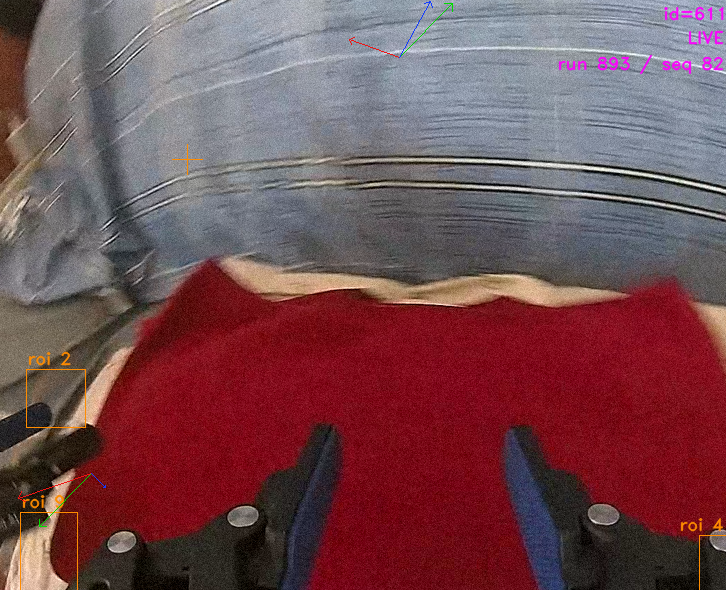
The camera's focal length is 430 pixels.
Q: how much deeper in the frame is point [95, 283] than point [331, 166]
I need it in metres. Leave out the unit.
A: 0.113
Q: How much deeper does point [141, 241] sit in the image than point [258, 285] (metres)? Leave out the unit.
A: 0.061
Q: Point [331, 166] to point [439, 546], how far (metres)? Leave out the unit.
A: 0.219
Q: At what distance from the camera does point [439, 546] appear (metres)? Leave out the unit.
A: 0.142
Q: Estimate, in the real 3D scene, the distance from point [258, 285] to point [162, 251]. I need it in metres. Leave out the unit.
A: 0.134
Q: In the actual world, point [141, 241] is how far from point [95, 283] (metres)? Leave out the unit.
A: 0.065
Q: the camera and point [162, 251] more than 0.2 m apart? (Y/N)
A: Y
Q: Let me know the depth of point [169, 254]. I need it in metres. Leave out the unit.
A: 0.384
